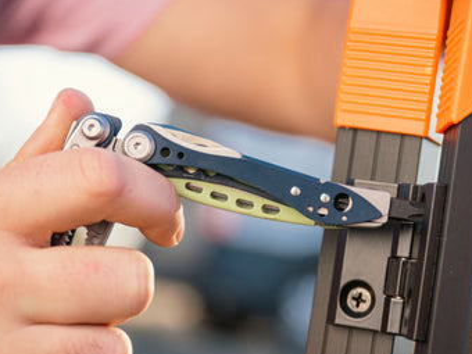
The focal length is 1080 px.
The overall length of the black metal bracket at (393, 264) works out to 49 millimeters.
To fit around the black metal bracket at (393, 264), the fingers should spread 31 millimeters.
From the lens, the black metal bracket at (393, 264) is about 345 millimeters away.
